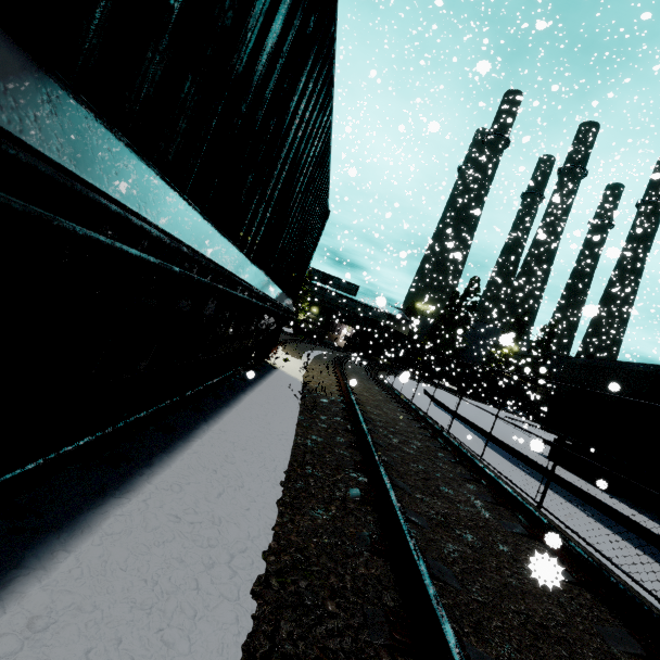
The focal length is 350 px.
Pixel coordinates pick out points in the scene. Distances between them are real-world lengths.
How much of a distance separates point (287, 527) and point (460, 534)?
1.84 m

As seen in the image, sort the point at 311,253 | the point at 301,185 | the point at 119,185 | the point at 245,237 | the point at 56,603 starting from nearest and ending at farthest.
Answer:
the point at 119,185, the point at 56,603, the point at 245,237, the point at 301,185, the point at 311,253

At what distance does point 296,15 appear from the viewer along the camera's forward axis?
7.67 ft

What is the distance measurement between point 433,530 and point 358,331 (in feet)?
118

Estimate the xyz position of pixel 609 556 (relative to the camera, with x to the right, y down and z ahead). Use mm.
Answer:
(3830, 3103, 4748)

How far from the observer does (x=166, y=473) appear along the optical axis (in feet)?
7.76

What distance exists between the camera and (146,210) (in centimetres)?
128

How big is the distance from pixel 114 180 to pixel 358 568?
7.94 ft

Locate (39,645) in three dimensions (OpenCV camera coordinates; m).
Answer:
(-0.95, 1.03, 1.15)

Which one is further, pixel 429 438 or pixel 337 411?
pixel 429 438

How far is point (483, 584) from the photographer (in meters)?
2.60

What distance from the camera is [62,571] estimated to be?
1.42 metres

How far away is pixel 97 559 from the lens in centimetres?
153

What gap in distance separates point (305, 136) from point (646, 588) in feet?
20.4

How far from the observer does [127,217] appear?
1.12 m

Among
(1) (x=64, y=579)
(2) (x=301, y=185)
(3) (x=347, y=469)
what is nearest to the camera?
(1) (x=64, y=579)

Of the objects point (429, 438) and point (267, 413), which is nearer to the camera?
point (267, 413)

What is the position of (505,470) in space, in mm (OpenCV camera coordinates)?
(3986, 3198, 7880)

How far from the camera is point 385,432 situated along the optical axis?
638 cm

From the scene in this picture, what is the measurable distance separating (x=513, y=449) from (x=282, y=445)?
1027 centimetres

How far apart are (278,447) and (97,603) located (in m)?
2.45

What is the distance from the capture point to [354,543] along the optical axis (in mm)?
2455

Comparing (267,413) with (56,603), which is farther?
(267,413)
